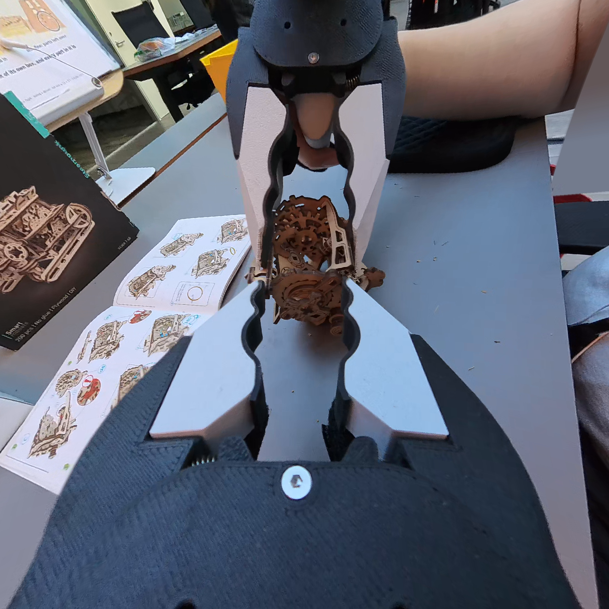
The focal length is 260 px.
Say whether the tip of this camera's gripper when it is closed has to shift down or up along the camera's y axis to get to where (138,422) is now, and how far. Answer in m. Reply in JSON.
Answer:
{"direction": "down", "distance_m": 0.045}

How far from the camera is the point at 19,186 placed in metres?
0.25

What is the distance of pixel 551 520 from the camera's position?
0.380 feet

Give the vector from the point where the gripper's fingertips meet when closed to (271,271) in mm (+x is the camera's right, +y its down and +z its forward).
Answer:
(-20, -6, 6)

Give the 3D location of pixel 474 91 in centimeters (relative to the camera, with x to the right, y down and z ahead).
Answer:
(16.8, -21.2, 25.4)

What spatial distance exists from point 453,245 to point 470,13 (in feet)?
8.48

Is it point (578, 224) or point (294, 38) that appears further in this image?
point (578, 224)

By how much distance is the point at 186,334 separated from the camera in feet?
0.73

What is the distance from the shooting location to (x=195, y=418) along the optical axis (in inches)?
2.59

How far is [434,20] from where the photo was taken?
1.89 m

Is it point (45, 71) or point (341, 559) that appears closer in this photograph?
point (341, 559)

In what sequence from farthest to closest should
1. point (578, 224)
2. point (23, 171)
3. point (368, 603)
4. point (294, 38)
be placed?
1. point (578, 224)
2. point (23, 171)
3. point (294, 38)
4. point (368, 603)

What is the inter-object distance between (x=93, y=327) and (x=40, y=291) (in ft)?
0.31

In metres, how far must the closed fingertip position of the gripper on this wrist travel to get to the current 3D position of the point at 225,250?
0.17

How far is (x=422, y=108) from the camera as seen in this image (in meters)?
0.27

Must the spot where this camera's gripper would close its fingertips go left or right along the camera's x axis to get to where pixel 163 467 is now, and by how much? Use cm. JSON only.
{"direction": "left", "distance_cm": 3.1}

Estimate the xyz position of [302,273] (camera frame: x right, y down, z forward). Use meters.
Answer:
(-0.001, -0.018, 0.147)

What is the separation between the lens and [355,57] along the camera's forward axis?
0.14 m

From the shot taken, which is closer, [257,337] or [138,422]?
[138,422]

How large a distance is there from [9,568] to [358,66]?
0.37 m

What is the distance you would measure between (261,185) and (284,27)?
84mm

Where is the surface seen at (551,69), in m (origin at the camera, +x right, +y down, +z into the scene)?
(0.234, -0.222, 0.242)

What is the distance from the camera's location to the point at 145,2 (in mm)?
2204

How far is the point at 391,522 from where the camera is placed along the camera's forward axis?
4.5cm

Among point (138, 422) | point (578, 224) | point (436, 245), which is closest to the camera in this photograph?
point (138, 422)

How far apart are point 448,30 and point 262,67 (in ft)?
0.70
